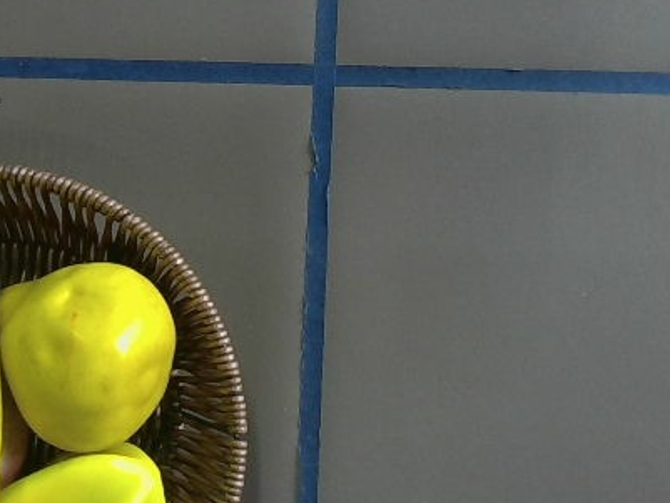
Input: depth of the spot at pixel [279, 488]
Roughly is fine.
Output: 37 cm
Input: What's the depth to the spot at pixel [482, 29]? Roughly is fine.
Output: 36 cm
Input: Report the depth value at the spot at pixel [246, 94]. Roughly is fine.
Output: 37 cm
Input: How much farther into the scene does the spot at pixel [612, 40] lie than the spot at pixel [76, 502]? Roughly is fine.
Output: 5 cm
